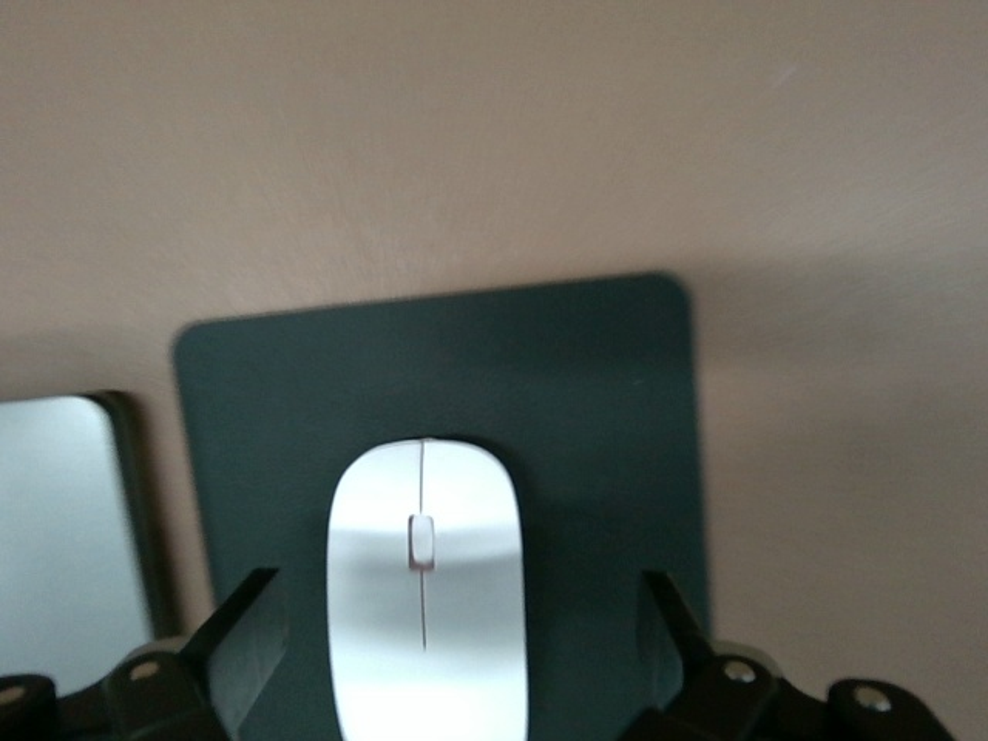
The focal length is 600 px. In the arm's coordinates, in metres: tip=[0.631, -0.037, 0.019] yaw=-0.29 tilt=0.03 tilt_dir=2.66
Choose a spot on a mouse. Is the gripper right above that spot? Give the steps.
Mouse: pixel (423, 582)
Spot straight below the gripper: (461, 603)
Error right in the picture ~ -0.010 m
Error up in the picture ~ 0.006 m
Picture right, in the arm's axes = (cos(yaw), sin(yaw)) = (cos(-0.29), sin(-0.29)) = (0.958, -0.286)
Picture up, in the arm's axes = (-sin(yaw), cos(yaw)) = (0.286, 0.958)
Move = error right * picture right + error up * picture up = -0.010 * (0.958, -0.286) + 0.006 * (0.286, 0.958) = (-0.008, 0.009) m
New position = tip + move = (0.631, -0.037) + (-0.008, 0.009) = (0.623, -0.028) m
Length of the move = sqrt((-0.008)**2 + 0.009**2) = 0.012 m
Lined up (within 0.02 m)? 0.012 < 0.02, so yes
